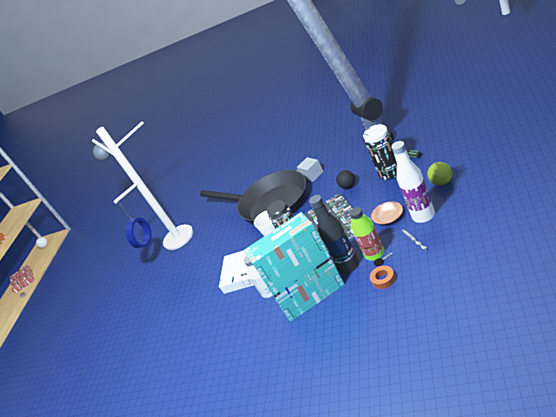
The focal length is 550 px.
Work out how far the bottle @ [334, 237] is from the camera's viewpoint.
1.34 metres

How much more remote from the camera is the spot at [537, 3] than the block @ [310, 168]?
0.28 metres

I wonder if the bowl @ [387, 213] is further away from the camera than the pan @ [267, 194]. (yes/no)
No

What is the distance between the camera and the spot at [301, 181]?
1.78 metres

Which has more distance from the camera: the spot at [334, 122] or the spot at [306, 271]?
The spot at [334, 122]

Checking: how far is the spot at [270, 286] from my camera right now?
1.30 metres

